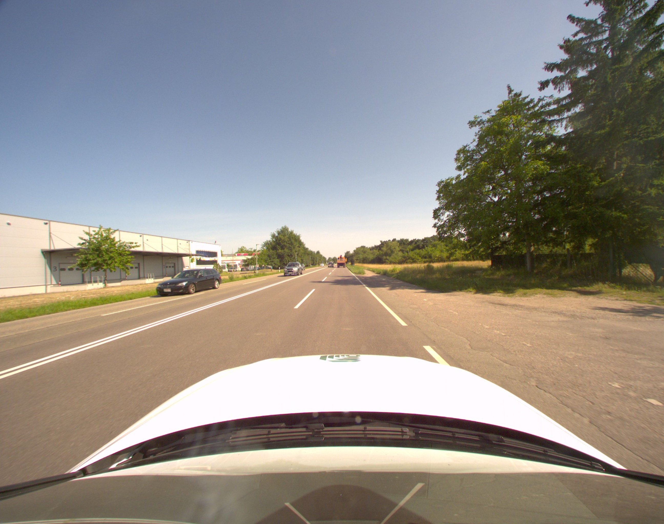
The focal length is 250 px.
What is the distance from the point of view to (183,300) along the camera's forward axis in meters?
11.6

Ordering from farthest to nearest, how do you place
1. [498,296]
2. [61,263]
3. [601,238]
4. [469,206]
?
[61,263] → [469,206] → [601,238] → [498,296]

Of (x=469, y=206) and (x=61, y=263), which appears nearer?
(x=469, y=206)

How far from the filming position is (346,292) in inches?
491

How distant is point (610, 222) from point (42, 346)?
1907cm

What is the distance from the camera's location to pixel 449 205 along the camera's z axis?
744 inches

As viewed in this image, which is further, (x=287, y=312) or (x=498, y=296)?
(x=498, y=296)

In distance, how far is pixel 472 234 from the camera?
15.9 m

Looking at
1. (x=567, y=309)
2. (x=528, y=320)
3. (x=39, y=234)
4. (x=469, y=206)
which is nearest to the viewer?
(x=528, y=320)

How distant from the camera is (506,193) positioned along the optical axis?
1412 centimetres

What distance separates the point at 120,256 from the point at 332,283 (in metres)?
20.5

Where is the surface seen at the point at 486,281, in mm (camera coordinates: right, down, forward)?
(7937, 1093, 13170)

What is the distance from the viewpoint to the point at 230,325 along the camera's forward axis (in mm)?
6231

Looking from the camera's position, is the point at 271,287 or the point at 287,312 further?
the point at 271,287

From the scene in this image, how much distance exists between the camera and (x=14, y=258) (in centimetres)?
2885

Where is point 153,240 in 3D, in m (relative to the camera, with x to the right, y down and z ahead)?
(-37.09, -3.99, 50.31)

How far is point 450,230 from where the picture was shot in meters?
20.9

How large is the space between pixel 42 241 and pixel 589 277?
54.0m

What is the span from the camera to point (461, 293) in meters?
12.2

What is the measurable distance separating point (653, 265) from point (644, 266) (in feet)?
6.36

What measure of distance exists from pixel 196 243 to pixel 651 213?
74.0m

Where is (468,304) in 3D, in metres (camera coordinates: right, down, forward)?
(4.84, 1.60, 9.09)

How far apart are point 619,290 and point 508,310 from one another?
5885 millimetres
